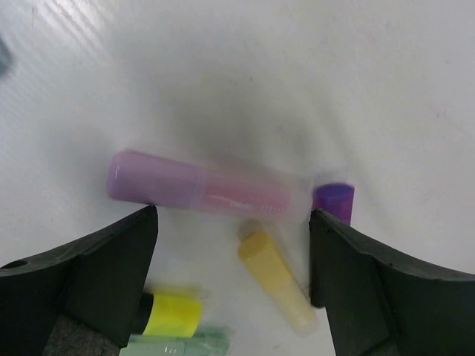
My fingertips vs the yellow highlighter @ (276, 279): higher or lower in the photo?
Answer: The fingertips are higher in the photo.
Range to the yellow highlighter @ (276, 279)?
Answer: Close to 19.2 cm.
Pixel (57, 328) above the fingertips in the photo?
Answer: No.
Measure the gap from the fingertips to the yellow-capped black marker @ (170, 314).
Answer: About 8.0 cm straight-line.
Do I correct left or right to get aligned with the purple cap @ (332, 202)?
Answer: For the purple cap @ (332, 202), it's right.
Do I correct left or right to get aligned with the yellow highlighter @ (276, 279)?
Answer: I'd say right.
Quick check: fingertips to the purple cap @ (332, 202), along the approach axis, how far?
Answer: 2.5 cm ahead.
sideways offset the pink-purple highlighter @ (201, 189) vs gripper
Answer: For the pink-purple highlighter @ (201, 189): 1.6 cm left.
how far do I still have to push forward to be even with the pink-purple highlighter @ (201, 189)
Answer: 1.0 cm from the fingertips.
